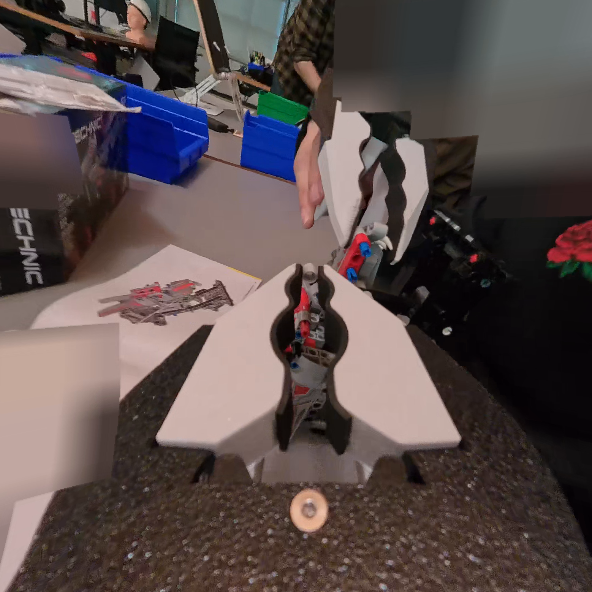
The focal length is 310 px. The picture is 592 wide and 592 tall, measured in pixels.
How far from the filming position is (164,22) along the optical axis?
3355mm

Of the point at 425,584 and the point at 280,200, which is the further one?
the point at 280,200

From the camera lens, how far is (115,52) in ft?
10.649

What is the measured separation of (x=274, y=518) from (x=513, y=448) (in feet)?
0.164

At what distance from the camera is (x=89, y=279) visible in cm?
31.5

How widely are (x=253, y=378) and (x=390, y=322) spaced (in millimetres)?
46

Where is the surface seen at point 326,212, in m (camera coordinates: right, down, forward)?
(0.021, -0.056, 0.205)

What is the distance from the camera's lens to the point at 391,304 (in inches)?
7.30

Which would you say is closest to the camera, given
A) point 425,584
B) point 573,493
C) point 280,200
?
point 425,584

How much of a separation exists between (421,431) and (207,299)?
301mm

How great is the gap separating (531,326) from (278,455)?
28.5 centimetres

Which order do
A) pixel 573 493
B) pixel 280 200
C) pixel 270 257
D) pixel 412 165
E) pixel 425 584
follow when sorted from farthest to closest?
1. pixel 280 200
2. pixel 270 257
3. pixel 573 493
4. pixel 412 165
5. pixel 425 584

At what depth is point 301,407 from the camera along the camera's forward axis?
0.679 ft

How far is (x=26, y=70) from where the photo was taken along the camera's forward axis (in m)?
0.315

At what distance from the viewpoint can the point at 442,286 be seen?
0.160m

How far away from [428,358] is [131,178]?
1.932 feet

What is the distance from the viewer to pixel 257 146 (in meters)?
0.751

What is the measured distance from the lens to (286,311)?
0.103 m

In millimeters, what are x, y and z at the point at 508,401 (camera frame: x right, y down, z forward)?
(221, 109, 303)

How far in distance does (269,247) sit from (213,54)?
984mm

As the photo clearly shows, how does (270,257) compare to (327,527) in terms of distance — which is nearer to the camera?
(327,527)

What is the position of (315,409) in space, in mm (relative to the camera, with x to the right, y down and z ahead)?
(15, 83, 221)

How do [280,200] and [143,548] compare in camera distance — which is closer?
[143,548]
